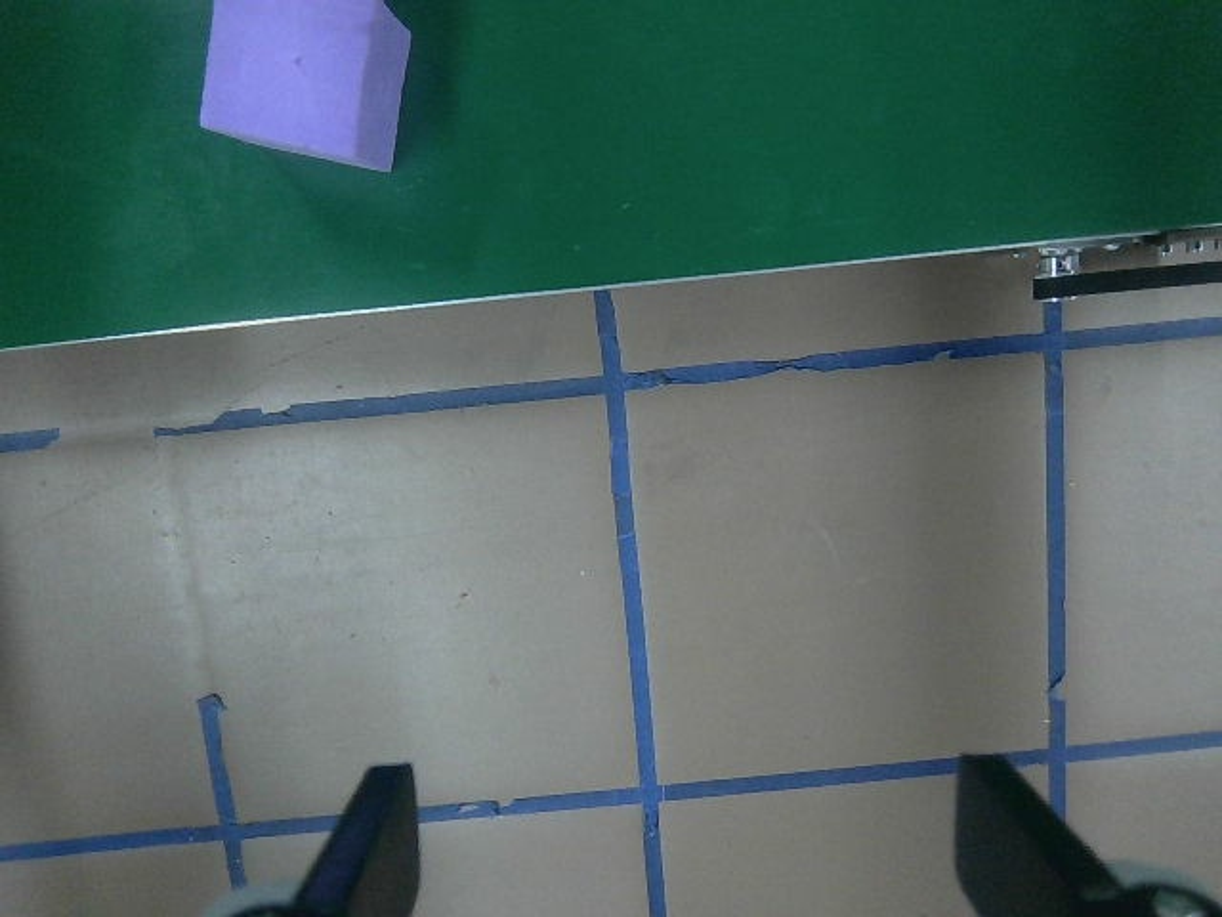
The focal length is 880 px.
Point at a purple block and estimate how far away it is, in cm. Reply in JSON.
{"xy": [302, 77], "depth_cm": 34.8}
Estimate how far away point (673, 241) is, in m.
0.40
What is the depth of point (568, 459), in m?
0.50
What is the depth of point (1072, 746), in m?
0.53
